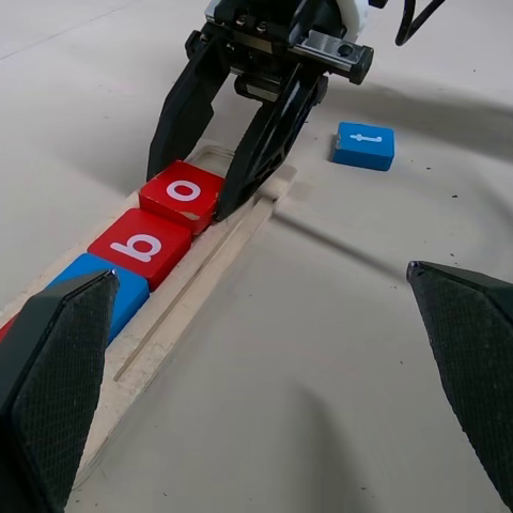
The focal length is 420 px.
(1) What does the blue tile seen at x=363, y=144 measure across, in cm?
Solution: approximately 3.2 cm
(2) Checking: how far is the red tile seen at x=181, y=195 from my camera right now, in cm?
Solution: approximately 18.2 cm
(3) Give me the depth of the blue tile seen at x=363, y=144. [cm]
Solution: approximately 23.1 cm
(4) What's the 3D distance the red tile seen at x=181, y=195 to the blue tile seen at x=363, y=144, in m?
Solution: approximately 0.113 m
